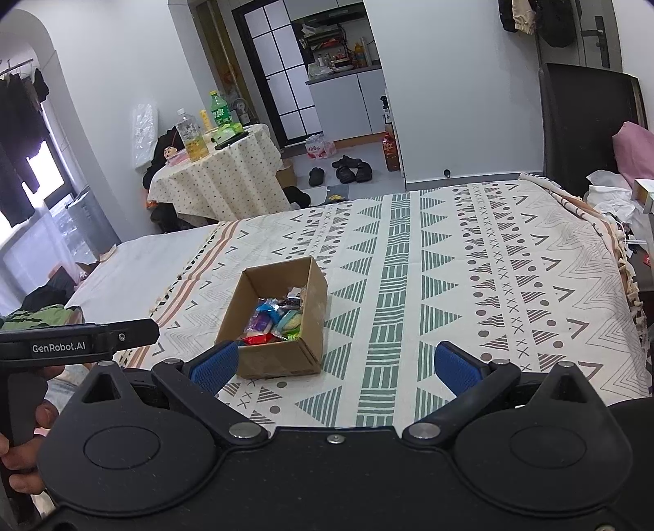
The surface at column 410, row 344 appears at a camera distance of 0.47 metres.
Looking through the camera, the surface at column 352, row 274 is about 0.65 metres away.
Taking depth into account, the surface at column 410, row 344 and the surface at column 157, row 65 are 2.21 metres apart.
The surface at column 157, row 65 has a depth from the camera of 1.45 metres.
